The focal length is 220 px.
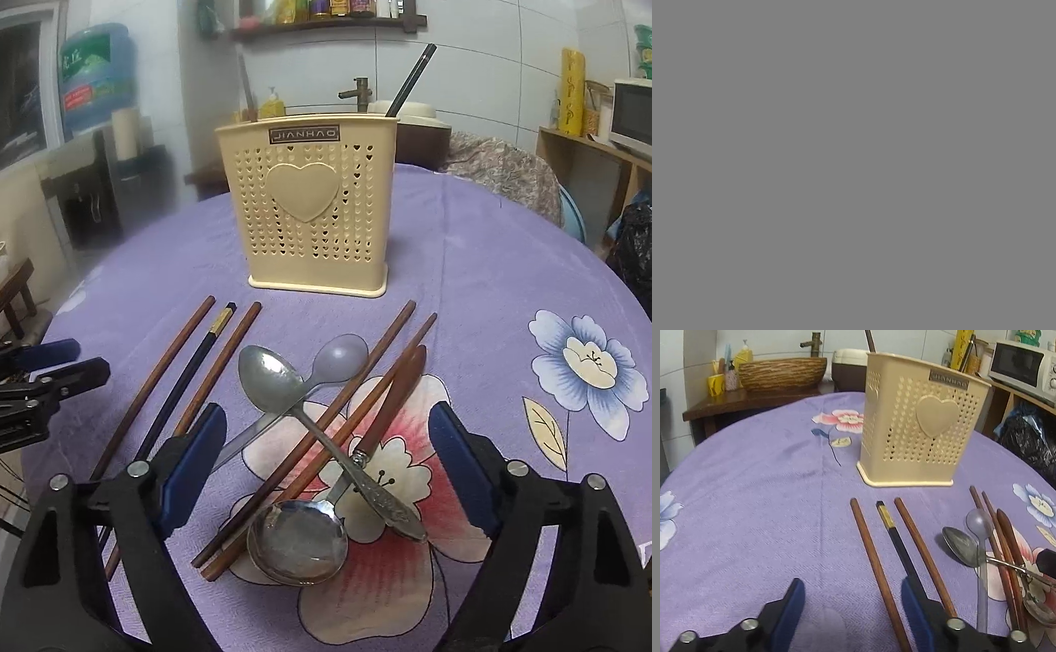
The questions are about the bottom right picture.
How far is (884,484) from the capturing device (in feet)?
0.882

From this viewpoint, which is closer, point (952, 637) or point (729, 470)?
point (952, 637)

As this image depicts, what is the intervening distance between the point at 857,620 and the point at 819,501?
5.16 inches

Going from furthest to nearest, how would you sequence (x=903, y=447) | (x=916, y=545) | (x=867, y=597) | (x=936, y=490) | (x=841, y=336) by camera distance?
(x=841, y=336) → (x=936, y=490) → (x=903, y=447) → (x=916, y=545) → (x=867, y=597)

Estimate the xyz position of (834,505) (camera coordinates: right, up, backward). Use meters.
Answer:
(-0.024, -0.015, -0.229)

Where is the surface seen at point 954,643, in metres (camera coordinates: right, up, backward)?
(0.035, -0.052, -0.060)

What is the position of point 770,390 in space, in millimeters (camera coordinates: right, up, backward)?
(-332, 401, -757)

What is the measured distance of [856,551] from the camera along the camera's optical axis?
0.599ft

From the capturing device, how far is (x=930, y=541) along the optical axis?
0.204 metres

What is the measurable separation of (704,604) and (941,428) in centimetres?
28.7

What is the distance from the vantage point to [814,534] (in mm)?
193

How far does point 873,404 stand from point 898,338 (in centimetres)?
120.8

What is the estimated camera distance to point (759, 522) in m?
0.196

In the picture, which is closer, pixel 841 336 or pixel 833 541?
pixel 833 541

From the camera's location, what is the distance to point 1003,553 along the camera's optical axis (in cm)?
20.2

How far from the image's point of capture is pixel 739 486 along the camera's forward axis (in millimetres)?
239

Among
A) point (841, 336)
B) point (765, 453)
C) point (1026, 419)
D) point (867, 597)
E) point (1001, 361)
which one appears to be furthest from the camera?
point (841, 336)

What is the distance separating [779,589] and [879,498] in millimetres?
148

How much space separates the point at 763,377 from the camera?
0.704 meters

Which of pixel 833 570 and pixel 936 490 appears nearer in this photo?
pixel 833 570

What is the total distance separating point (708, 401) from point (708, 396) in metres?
0.160

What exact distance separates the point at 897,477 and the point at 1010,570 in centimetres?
17.0

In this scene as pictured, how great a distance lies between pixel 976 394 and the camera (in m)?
0.218
